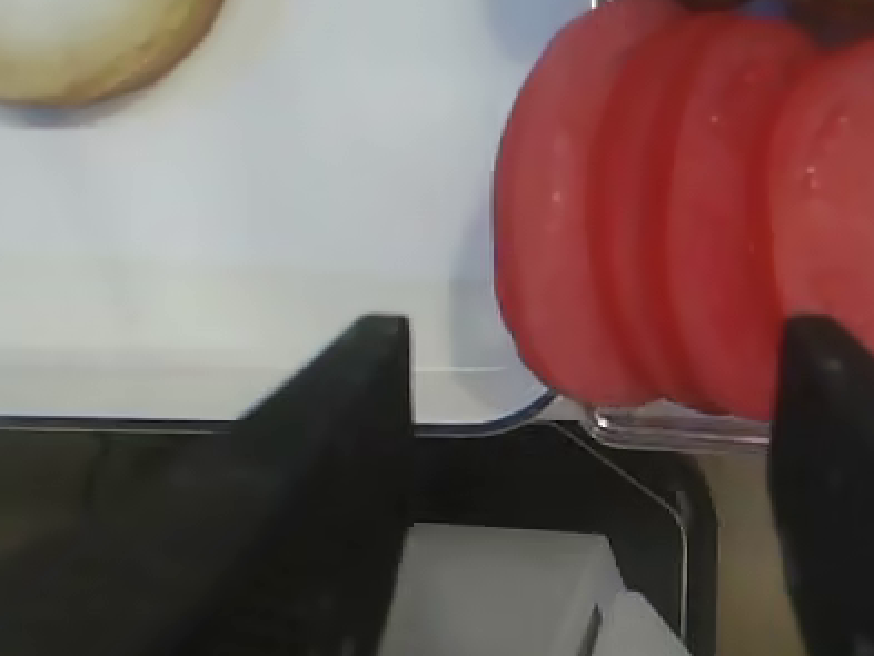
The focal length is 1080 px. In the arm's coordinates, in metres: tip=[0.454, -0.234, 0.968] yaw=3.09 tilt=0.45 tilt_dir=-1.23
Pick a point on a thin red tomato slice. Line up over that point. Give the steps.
Thin red tomato slice: pixel (717, 267)
Spot straight below the gripper: (671, 322)
Error right in the picture ≈ 0.009 m
Error up in the picture ≈ 0.009 m
Picture right, in the arm's axes = (cos(yaw), sin(yaw)) = (cos(3.09), sin(3.09)) = (-0.999, 0.052)
Picture up, in the arm's axes = (-sin(yaw), cos(yaw)) = (-0.052, -0.999)
Move = error right * picture right + error up * picture up = 0.009 * (-0.999, 0.052) + 0.009 * (-0.052, -0.999) = (-0.009, -0.009) m
New position = tip + move = (0.454, -0.234) + (-0.009, -0.009) = (0.445, -0.243) m
Distance to move = sqrt((-0.009)^2 + (-0.009)^2) = 0.013 m
Lined up already (within 0.02 m)? 0.013 < 0.02, so yes
